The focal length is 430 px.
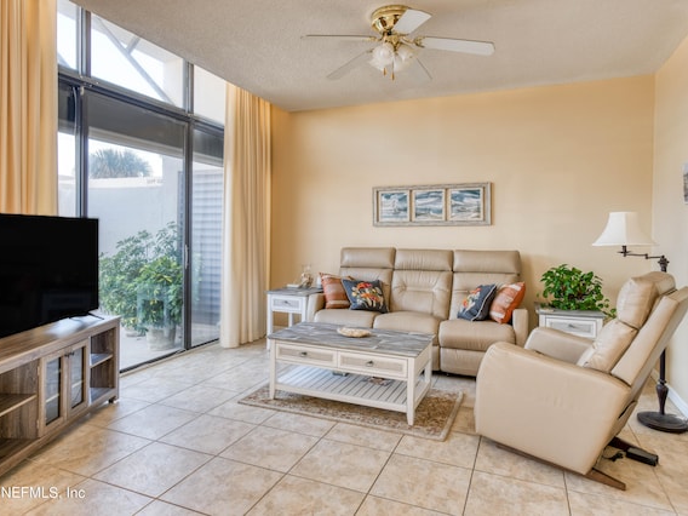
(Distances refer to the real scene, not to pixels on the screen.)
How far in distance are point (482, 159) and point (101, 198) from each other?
12.0 ft

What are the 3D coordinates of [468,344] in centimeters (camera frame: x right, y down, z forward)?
(105, 73, 368)

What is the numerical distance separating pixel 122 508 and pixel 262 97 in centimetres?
405

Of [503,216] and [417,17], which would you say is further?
[503,216]

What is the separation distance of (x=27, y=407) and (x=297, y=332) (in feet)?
5.58

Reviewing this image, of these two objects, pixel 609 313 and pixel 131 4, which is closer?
pixel 131 4

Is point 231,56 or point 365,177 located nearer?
point 231,56

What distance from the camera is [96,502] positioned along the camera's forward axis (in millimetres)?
1981

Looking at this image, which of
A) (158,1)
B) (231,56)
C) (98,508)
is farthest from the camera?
(231,56)

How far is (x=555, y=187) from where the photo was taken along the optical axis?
171 inches

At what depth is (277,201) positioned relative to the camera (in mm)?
5520

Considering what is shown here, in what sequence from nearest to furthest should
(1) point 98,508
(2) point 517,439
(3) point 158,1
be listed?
1. (1) point 98,508
2. (2) point 517,439
3. (3) point 158,1

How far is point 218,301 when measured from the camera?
4.87 m

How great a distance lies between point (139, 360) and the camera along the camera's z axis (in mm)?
4003

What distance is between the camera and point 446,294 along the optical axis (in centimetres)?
431

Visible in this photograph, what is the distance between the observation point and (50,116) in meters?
2.92

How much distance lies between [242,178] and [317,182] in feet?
3.16

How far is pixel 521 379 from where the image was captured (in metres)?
2.30

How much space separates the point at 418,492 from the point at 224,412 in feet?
4.92

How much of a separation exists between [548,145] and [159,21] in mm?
3638

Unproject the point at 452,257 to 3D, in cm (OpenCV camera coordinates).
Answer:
(112, -1, 447)

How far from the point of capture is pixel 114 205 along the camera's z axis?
363 cm

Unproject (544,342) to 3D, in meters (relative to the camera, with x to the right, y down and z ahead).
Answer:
(1.34, 0.56, 2.90)
